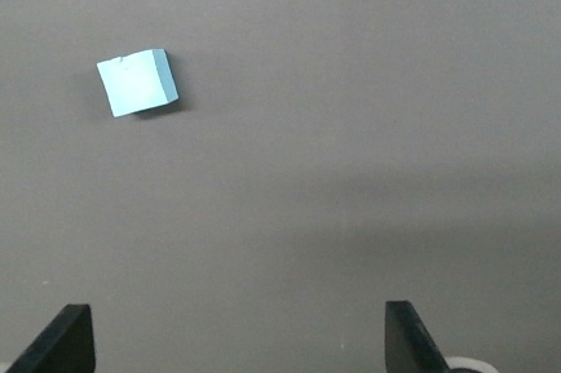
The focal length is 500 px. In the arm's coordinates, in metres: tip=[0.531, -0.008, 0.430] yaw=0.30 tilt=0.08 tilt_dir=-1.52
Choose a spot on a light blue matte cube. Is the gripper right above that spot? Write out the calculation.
Light blue matte cube: at (137, 81)
Spot straight below the gripper: (271, 138)
Gap right in the image ≈ -0.137 m
Gap up in the image ≈ 0.071 m
Image right, in the arm's axes = (cos(yaw), sin(yaw)) = (cos(0.30), sin(0.30)) = (0.955, 0.296)
Image up, in the arm's axes = (-sin(yaw), cos(yaw)) = (-0.296, 0.955)
Move = gap right * image right + gap up * image up = -0.137 * (0.955, 0.296) + 0.071 * (-0.296, 0.955) = (-0.152, 0.027) m
Target = tip + move = (0.531, -0.008) + (-0.152, 0.027) = (0.379, 0.019) m
Length of the move = sqrt((-0.152)^2 + 0.027^2) = 0.154 m
Lined up (within 0.02 m)? 0.154 >= 0.02, so no
